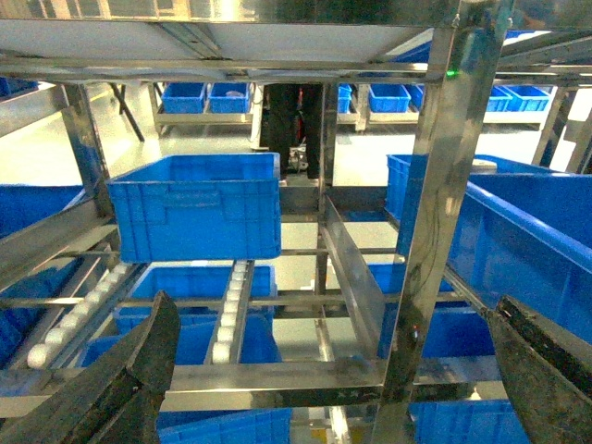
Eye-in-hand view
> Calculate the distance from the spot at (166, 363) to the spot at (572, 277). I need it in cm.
roughly 44.0 cm
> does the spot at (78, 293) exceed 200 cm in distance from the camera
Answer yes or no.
no
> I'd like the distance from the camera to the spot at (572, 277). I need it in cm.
roughly 39.7 cm
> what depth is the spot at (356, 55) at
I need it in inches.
roughly 17.4 in
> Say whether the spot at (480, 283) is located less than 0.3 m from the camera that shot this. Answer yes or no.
no
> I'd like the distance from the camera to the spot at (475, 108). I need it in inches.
roughly 11.1 in
